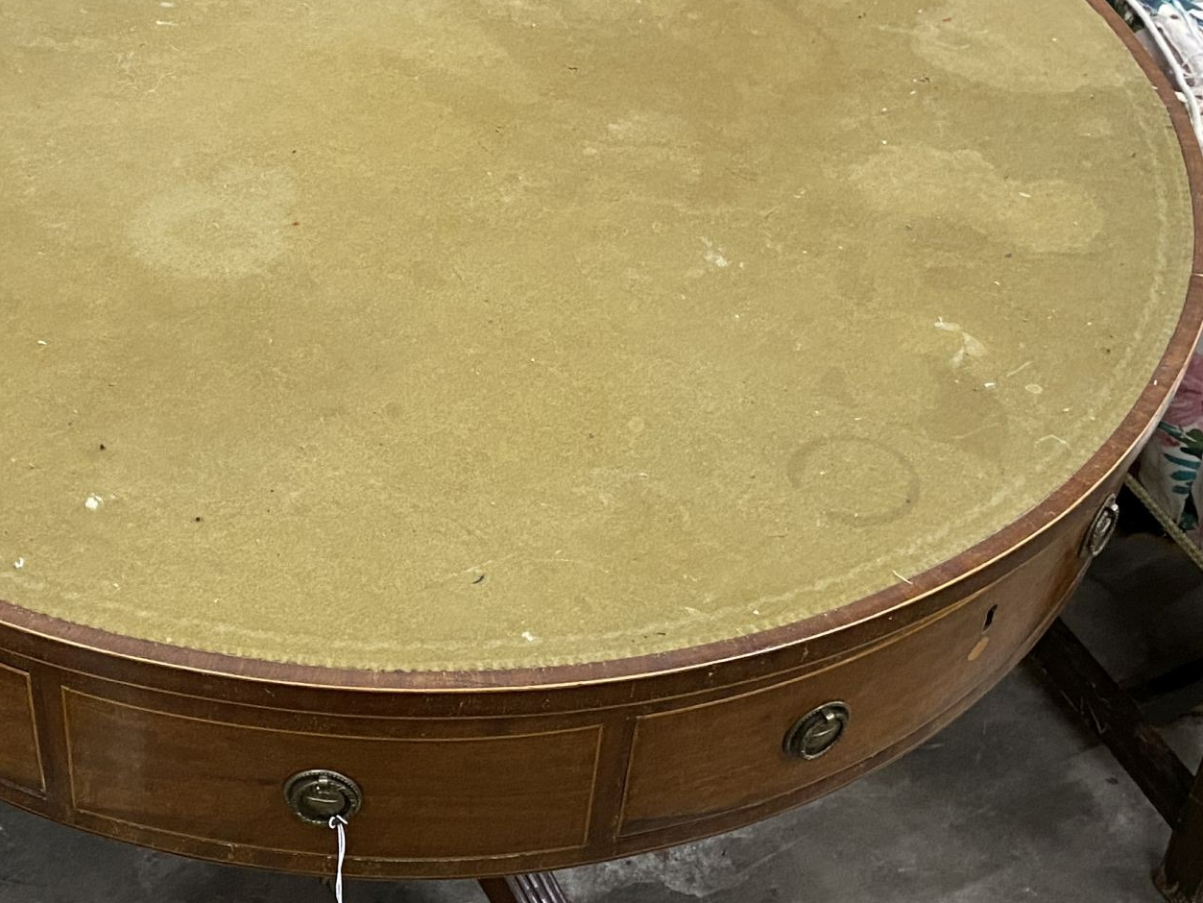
The Euclidean distance from the cabinet drawer @ [388, 772] to pixel [1117, 889] measures 0.98m.
From the lens, the mahogany drum table @ [399, 314] is about 1.50m away.
The depth at pixel [201, 467] is 1.40m.
